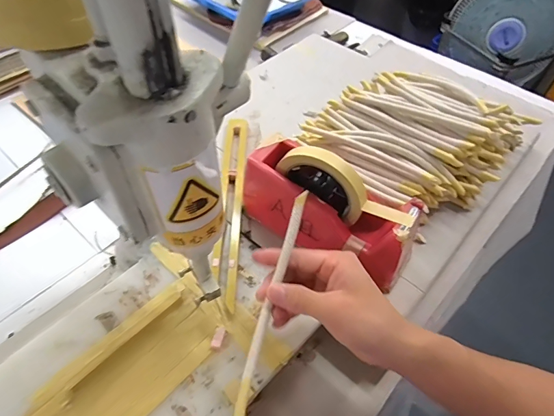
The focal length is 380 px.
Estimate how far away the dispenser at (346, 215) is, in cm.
42.5
